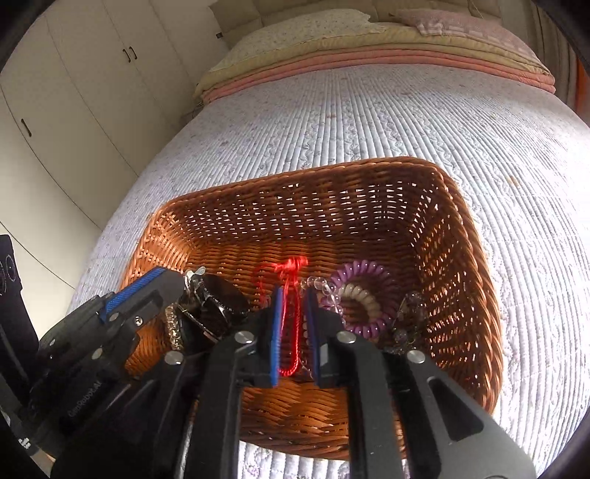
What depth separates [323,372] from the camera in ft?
0.215

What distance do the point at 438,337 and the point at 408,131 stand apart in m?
0.303

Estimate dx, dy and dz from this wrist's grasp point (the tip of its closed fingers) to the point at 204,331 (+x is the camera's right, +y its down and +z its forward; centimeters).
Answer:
(-6.8, 3.2, 2.2)

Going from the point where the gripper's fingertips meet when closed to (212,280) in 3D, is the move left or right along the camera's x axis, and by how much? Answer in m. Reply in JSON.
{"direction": "left", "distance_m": 0.060}

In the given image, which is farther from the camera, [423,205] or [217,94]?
[217,94]

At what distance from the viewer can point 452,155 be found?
23.7 cm

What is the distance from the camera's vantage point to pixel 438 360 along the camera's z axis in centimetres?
10.6

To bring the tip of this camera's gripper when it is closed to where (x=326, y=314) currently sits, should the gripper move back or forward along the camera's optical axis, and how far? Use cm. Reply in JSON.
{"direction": "back", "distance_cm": 3.6}

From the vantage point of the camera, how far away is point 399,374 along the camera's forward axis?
0.203ft

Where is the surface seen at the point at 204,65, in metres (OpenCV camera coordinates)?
(-0.705, -1.371, 1.297)

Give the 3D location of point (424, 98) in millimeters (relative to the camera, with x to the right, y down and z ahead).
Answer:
(282, -305, 360)

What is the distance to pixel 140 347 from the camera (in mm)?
158

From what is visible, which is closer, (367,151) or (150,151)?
(367,151)

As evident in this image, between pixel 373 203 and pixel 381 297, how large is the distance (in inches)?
3.13

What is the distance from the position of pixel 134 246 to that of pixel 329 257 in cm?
32.9

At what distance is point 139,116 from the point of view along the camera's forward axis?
1051 millimetres

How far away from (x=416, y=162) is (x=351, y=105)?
0.331 m

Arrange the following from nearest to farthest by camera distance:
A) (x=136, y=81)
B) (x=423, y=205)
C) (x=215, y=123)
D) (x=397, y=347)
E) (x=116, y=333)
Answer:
(x=116, y=333) → (x=397, y=347) → (x=423, y=205) → (x=215, y=123) → (x=136, y=81)

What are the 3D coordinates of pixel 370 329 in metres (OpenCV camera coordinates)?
(0.047, 0.055, 0.128)

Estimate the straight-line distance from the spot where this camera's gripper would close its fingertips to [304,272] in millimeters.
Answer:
57

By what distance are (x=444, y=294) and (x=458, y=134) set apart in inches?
11.53

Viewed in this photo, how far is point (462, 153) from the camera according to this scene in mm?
233

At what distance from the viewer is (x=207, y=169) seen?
0.388 meters

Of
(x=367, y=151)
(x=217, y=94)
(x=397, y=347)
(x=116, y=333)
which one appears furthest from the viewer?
(x=217, y=94)

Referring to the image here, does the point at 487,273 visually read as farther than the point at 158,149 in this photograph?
No

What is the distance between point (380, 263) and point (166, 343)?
0.702 feet

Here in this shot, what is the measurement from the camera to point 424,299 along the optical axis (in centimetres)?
14.1
